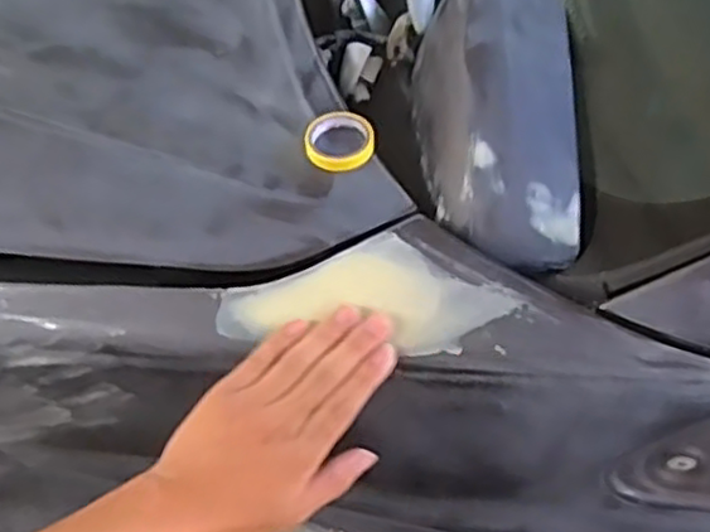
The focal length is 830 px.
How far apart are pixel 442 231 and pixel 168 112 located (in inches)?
9.11

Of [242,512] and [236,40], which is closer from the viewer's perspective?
[242,512]

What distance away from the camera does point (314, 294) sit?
1.757 feet

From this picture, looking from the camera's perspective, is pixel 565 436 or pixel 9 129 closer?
pixel 565 436

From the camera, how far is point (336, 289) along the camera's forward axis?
533 millimetres

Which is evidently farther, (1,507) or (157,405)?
(1,507)

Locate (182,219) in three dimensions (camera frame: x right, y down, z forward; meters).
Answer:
(-0.115, -0.031, 0.573)

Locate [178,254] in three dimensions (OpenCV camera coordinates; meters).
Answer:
(-0.116, -0.008, 0.562)

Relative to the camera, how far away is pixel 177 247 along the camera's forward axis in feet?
1.85

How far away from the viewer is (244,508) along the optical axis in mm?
518

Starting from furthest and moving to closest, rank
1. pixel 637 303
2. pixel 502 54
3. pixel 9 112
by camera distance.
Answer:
pixel 9 112, pixel 502 54, pixel 637 303

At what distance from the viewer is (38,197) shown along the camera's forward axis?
0.59 metres

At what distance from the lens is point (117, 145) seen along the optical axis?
61.0 centimetres

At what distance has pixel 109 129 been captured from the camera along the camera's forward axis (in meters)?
0.62

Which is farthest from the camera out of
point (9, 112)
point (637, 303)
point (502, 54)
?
point (9, 112)

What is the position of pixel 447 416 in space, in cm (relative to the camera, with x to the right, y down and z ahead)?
(5.9, 9.6, 52.9)

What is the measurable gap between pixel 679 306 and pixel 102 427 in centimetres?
40.6

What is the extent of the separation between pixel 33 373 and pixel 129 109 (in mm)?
203

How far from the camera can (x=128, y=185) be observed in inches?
23.22

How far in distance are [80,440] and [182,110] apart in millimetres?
255

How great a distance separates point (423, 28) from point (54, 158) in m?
0.30

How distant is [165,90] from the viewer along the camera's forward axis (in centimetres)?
64.6

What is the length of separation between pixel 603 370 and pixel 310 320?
7.20 inches
